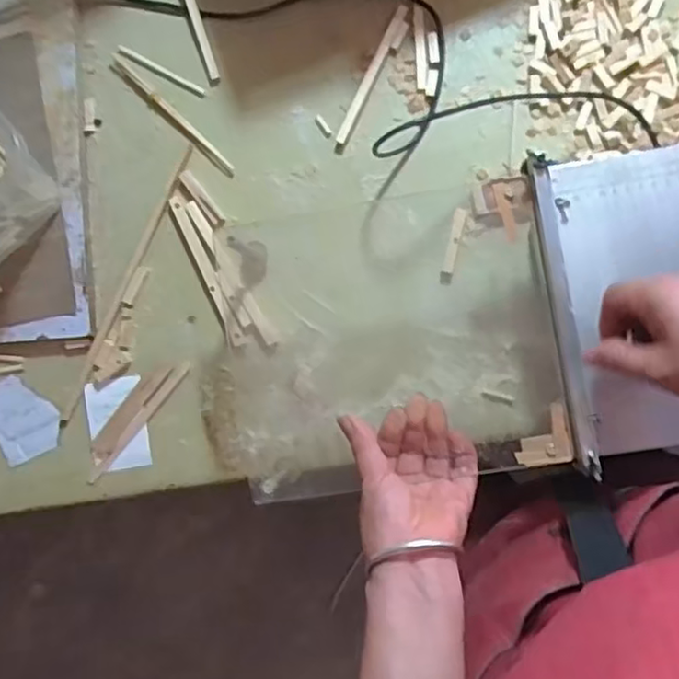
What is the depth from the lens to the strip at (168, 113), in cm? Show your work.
Opposite edges: (112, 57), (233, 175)
Physical size across the view: about 16.7 cm
Apparent size = sqrt((233 - 112)^2 + (175 - 57)^2) = 169 px
Focal length: about 660 px
Depth = focal length * physical size / apparent size = 660 * 16.7 / 169 = 65.2 cm
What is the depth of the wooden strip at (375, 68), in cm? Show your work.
Opposite edges: (407, 7), (336, 149)
Physical size across the view: about 15.2 cm
Apparent size = sqrt((407 - 336)^2 + (149 - 7)^2) = 159 px
Depth = focal length * physical size / apparent size = 660 * 15.2 / 159 = 63.1 cm
